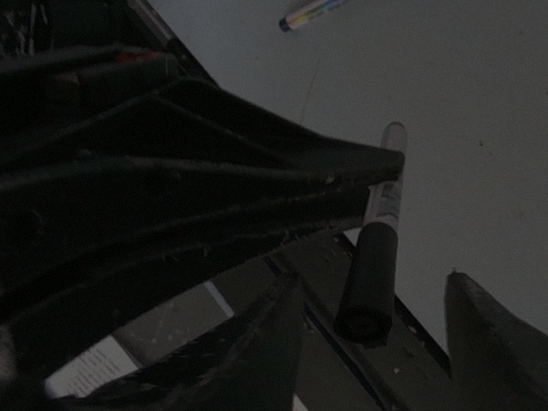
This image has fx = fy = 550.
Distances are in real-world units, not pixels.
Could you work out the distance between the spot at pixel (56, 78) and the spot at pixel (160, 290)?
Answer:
approx. 2.4 inches
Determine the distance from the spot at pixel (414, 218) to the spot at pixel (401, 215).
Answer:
approx. 0.4 inches
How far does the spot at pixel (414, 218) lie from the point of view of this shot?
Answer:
approx. 13.5 inches
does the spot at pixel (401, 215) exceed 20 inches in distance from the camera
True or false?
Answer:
false
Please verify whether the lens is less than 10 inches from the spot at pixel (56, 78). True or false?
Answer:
true
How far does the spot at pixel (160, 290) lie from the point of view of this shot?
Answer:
approx. 6.0 inches
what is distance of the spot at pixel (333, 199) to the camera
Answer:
approx. 6.6 inches
